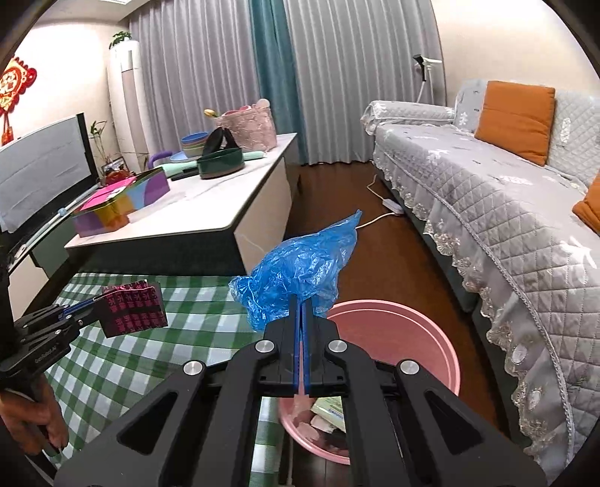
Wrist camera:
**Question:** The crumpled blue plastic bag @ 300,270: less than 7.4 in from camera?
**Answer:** yes

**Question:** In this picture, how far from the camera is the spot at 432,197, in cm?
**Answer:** 67.9

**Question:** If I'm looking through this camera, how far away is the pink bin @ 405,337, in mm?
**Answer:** 329

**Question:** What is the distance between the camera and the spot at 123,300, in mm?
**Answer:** 179

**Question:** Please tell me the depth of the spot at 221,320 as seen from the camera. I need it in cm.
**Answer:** 30.9

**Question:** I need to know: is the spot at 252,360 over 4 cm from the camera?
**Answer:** yes

